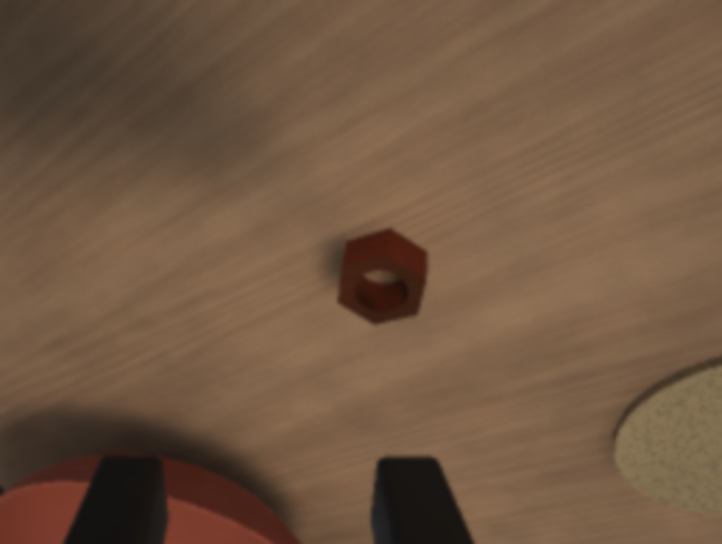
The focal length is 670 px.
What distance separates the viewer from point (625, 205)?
197 mm

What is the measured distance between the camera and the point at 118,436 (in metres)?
0.303

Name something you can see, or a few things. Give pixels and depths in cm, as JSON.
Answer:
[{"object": "nut", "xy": [380, 294], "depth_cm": 22.0}]

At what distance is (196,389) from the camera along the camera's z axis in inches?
10.70

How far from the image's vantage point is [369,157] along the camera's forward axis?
194 mm

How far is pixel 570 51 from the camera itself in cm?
17.1

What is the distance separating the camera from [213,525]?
0.342 meters

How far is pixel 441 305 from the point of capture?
0.747ft

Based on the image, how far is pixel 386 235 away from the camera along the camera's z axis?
0.206 metres

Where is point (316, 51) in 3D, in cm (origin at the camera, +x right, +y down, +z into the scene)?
(-1.2, -5.6, 17.5)

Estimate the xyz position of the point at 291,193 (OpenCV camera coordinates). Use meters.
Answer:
(-0.022, -0.023, 0.204)
